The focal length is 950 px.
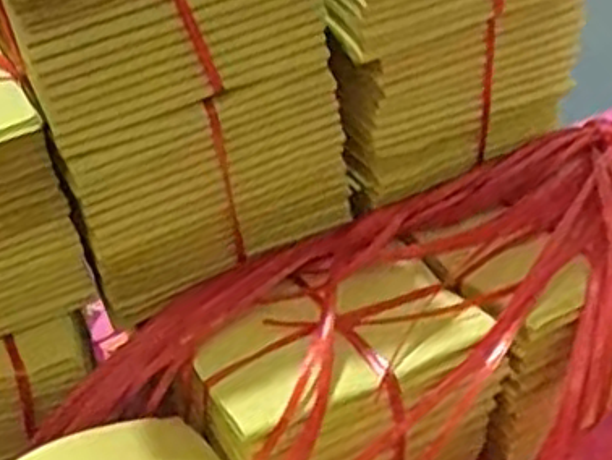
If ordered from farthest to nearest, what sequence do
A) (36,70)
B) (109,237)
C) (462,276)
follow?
(462,276), (109,237), (36,70)

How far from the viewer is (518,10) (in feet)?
1.89

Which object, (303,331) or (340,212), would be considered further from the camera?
(340,212)

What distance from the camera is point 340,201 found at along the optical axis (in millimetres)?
590

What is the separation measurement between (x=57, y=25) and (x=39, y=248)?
13.5cm

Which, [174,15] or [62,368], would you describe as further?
[62,368]

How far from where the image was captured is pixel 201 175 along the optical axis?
53.5 cm

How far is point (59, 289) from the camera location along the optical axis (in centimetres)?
54.8

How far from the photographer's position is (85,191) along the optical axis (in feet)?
1.67

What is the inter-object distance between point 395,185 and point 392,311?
0.09 metres

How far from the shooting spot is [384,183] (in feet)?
1.98

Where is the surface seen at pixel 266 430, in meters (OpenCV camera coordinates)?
(-0.021, 0.102, 0.494)

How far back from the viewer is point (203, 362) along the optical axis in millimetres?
535

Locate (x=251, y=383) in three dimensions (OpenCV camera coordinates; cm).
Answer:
(-3.0, 8.3, 52.2)

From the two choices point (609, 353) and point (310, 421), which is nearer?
point (310, 421)

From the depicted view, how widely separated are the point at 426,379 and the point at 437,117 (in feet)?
0.54

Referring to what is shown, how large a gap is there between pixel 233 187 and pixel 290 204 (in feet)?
0.14

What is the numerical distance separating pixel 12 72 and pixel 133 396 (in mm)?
197

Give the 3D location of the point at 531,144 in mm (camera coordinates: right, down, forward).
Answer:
(148, -57, 643)

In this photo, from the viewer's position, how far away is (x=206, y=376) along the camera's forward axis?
533mm

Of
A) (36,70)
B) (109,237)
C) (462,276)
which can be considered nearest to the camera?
(36,70)

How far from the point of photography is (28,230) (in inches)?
20.21

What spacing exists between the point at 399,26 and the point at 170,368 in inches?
9.12
